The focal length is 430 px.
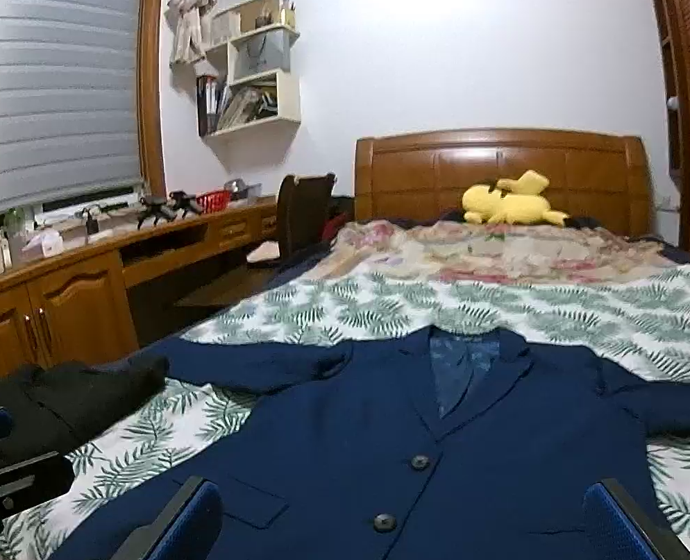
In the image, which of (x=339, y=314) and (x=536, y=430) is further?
(x=339, y=314)

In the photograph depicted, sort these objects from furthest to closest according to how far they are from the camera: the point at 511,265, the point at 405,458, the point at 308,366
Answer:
the point at 511,265
the point at 308,366
the point at 405,458

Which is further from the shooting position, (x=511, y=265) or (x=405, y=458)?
(x=511, y=265)

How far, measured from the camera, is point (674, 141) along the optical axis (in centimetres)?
152.2

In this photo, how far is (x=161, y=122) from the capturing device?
198.4 centimetres

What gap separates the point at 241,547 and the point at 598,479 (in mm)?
322

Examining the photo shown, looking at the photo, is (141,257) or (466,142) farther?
(466,142)

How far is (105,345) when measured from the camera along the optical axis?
48.84 inches

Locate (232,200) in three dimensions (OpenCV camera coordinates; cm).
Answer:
(-61.2, -44.6, 229.5)

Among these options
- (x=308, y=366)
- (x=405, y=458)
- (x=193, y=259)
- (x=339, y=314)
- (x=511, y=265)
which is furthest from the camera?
(x=193, y=259)

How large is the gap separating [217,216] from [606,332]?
156.3 cm

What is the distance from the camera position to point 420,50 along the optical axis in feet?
6.434

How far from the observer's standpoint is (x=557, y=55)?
1.717 m

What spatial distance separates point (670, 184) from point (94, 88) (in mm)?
2702

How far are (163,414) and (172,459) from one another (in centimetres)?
12.2

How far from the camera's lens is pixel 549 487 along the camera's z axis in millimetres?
319

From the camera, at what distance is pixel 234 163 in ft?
8.049

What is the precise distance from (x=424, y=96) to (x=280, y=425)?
6.319 feet

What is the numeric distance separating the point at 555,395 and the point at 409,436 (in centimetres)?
19.6

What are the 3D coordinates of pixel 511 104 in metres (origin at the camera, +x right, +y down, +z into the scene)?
(0.757, -0.876, 1.861)

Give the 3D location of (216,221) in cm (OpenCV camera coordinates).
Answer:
(-55.3, -26.7, 181.6)

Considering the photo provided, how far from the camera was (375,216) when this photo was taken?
2.079 meters

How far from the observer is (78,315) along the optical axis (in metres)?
1.151
